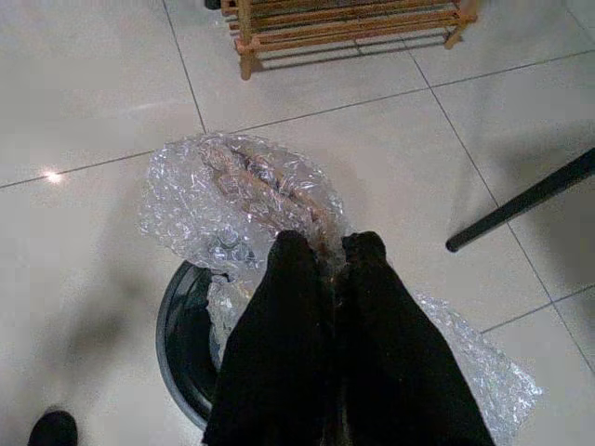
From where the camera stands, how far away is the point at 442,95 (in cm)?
85.8

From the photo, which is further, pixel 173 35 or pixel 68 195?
pixel 173 35

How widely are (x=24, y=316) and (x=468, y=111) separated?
0.96 metres

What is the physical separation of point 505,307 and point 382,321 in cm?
76.9

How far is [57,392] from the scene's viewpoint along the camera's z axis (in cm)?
58.3

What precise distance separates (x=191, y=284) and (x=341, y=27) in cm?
64.9

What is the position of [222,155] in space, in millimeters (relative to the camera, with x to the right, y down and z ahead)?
(-25, -21, 123)

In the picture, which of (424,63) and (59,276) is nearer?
(59,276)

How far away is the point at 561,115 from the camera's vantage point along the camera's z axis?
0.87 metres

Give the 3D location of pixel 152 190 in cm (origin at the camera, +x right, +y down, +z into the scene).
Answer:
(-4.8, -0.9, 12.3)

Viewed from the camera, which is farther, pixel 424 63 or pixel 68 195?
pixel 424 63

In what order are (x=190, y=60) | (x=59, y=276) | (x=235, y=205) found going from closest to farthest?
(x=235, y=205) < (x=59, y=276) < (x=190, y=60)

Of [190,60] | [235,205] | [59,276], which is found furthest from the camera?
[190,60]

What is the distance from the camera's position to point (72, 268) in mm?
646

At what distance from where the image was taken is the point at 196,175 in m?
0.12

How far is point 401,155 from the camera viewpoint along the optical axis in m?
0.80

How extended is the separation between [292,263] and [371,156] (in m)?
0.74

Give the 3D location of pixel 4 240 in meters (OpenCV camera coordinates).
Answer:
(-0.511, 0.036, 0.649)

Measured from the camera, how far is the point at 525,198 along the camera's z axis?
1.691ft

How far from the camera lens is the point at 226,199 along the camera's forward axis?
11.9 cm

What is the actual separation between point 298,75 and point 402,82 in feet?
0.78

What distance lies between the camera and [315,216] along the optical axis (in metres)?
0.11

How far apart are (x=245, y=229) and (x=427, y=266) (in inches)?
26.10
